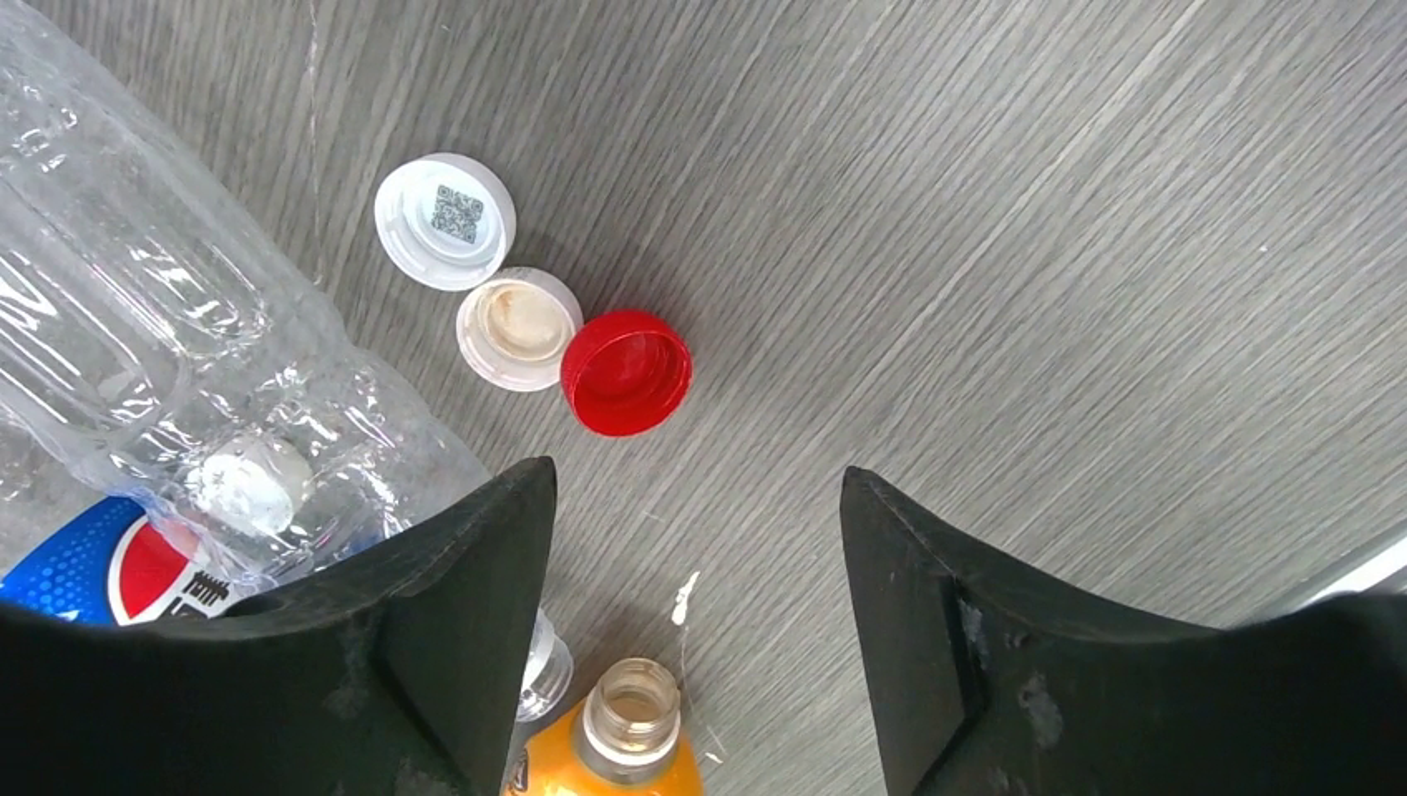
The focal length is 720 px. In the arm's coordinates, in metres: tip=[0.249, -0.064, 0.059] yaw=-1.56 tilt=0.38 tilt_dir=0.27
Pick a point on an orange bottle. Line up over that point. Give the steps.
Orange bottle: pixel (631, 705)
Spot straight below the gripper: (715, 371)
Offset right in the picture ≈ -0.022 m
Offset up in the picture ≈ -0.103 m
Picture right, in the arm's axes = (cos(yaw), sin(yaw)) = (cos(-1.56), sin(-1.56)) = (0.011, -1.000)
Picture up, in the arm's axes = (-sin(yaw), cos(yaw)) = (1.000, 0.011)
Move = offset right × picture right + offset up × picture up = -0.022 × (0.011, -1.000) + (-0.103) × (1.000, 0.011) = (-0.103, 0.021) m
Target = tip + move = (0.249, -0.064) + (-0.103, 0.021) = (0.146, -0.043) m
Distance to move = √((-0.103)² + 0.021²) = 0.105 m
Already lined up (within 0.02 m)? 0.105 ≥ 0.02, so no
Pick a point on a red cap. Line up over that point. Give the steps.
Red cap: pixel (626, 372)
Spot straight below the gripper: (715, 371)
Offset right in the picture ≈ -0.022 m
Offset up in the picture ≈ 0.003 m
Picture right, in the arm's axes = (cos(yaw), sin(yaw)) = (cos(-1.56), sin(-1.56)) = (0.011, -1.000)
Picture up, in the arm's axes = (-sin(yaw), cos(yaw)) = (1.000, 0.011)
Move = offset right × picture right + offset up × picture up = -0.022 × (0.011, -1.000) + 0.003 × (1.000, 0.011) = (0.003, 0.022) m
Target = tip + move = (0.249, -0.064) + (0.003, 0.022) = (0.252, -0.042) m
Distance to move = √(0.003² + 0.022²) = 0.022 m
Already lined up (within 0.02 m)? 0.022 ≥ 0.02, so no
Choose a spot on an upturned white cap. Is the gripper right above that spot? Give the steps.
Upturned white cap: pixel (518, 329)
Spot straight below the gripper: (715, 371)
Offset right in the picture ≈ -0.049 m
Offset up in the picture ≈ 0.014 m
Picture right, in the arm's axes = (cos(yaw), sin(yaw)) = (cos(-1.56), sin(-1.56)) = (0.011, -1.000)
Picture up, in the arm's axes = (-sin(yaw), cos(yaw)) = (1.000, 0.011)
Move = offset right × picture right + offset up × picture up = -0.049 × (0.011, -1.000) + 0.014 × (1.000, 0.011) = (0.013, 0.049) m
Target = tip + move = (0.249, -0.064) + (0.013, 0.049) = (0.262, -0.015) m
Distance to move = √(0.013² + 0.049²) = 0.051 m
Lined up (within 0.02 m)? 0.051 ≥ 0.02, so no
